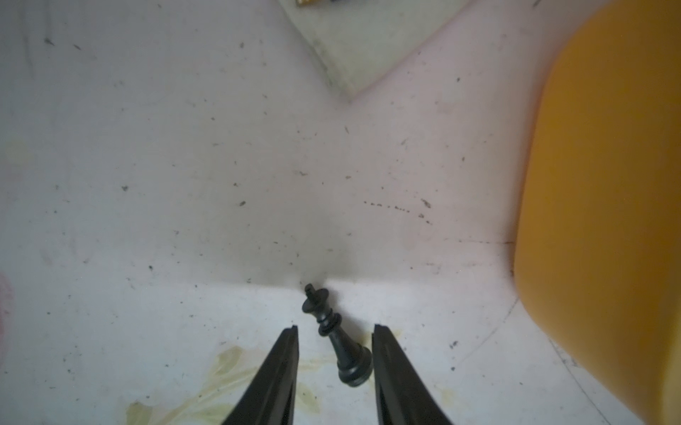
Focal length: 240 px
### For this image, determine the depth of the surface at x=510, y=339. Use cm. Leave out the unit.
12.6

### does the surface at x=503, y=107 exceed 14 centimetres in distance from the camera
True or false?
false

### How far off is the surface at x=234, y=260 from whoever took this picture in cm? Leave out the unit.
11.1

